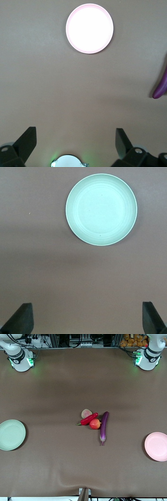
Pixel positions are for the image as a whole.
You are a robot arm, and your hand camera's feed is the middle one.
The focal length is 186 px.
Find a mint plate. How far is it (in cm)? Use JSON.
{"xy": [100, 209], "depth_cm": 60.2}
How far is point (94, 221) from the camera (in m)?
0.607
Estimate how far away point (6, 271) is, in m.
0.645
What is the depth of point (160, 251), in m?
0.623
